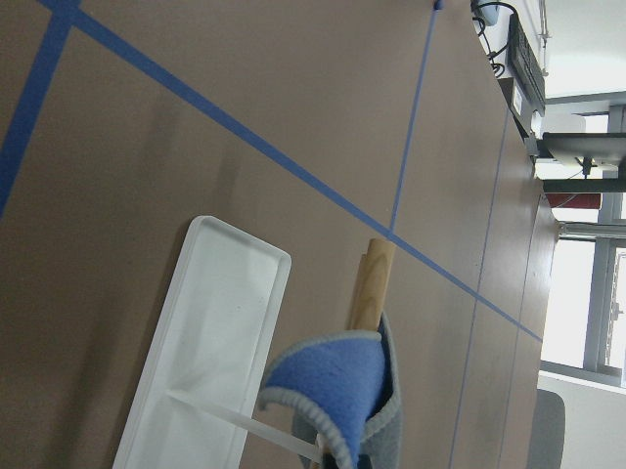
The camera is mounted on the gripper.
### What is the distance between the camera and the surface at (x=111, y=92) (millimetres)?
258 mm.

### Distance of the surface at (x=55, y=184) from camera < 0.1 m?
no

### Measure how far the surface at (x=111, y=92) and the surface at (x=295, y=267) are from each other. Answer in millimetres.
Around 210 mm, point to point.

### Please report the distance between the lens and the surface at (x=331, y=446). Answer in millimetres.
Looks like 161 mm.

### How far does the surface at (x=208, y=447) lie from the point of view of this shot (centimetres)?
Roughly 33.6 cm from the viewpoint.

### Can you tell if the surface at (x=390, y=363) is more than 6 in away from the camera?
yes

